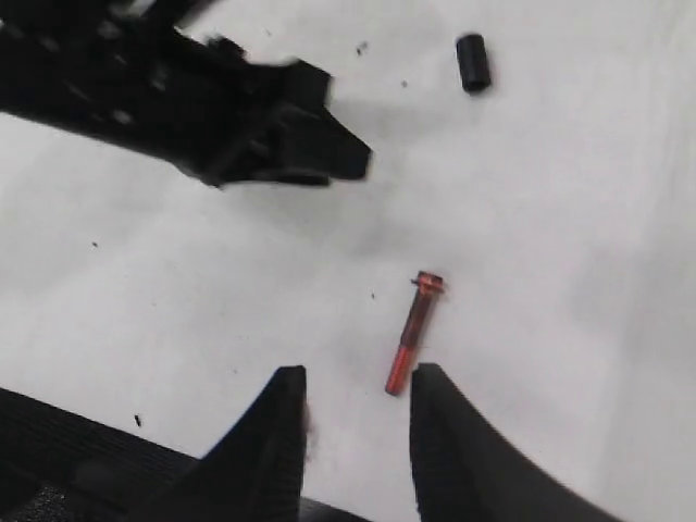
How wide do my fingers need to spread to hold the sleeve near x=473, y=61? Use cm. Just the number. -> 1.7
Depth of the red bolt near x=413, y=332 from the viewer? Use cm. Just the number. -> 30.3
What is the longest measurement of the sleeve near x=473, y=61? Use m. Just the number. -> 0.035
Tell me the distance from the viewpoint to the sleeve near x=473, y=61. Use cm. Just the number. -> 31.4
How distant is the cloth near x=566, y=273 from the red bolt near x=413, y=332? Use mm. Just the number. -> 88
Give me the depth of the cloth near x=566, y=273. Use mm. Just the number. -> 288
